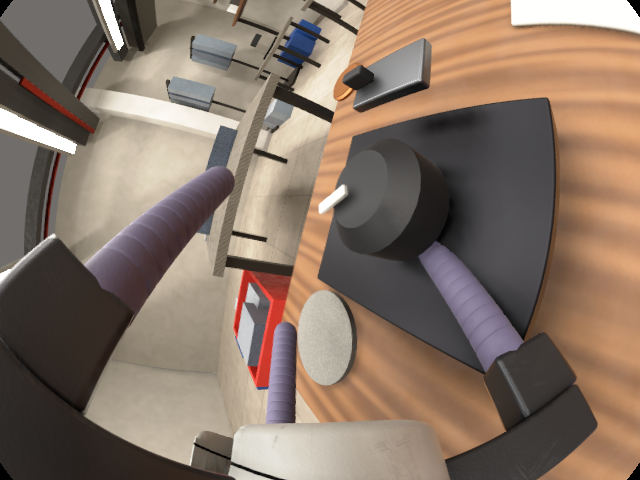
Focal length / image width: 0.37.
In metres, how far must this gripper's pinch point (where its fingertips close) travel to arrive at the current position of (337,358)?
0.116

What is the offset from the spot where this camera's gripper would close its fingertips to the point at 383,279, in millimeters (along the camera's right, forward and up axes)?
(44, -6, -15)

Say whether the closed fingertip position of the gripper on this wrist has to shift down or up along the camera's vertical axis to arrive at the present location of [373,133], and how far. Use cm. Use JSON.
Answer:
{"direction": "up", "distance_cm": 9.2}

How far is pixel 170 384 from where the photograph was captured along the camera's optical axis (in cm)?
381.5

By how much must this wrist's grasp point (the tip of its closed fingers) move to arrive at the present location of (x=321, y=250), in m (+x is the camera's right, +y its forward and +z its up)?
(0.008, 0.127, -0.003)

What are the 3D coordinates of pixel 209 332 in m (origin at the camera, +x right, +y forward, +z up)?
(-2.491, 4.616, -2.085)

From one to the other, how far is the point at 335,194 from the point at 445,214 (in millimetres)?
54

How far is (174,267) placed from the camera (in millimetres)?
4084

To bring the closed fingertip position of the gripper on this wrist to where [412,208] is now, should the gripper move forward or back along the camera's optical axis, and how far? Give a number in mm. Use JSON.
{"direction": "back", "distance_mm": 53}

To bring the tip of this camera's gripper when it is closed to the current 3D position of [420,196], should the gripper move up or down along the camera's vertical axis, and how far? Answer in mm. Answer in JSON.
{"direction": "up", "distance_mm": 26}

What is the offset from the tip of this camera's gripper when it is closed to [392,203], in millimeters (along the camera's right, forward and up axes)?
(35, -50, 23)

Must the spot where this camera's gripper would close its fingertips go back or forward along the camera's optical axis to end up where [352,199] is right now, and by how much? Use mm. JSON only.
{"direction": "back", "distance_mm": 32}

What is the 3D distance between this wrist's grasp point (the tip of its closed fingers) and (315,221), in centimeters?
15.6

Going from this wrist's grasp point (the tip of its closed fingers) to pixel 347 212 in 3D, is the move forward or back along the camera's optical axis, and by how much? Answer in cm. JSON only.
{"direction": "back", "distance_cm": 3.0}

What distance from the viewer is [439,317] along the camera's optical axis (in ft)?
0.321

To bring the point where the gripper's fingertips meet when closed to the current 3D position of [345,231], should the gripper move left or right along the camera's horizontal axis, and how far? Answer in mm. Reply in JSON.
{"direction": "right", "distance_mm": 18}

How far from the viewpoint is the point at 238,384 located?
311.4 cm

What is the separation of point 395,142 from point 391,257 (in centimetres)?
5.5

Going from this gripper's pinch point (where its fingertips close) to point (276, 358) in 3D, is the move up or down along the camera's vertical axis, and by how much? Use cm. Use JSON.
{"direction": "down", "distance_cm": 6.7}

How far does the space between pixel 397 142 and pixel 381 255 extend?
0.054 m
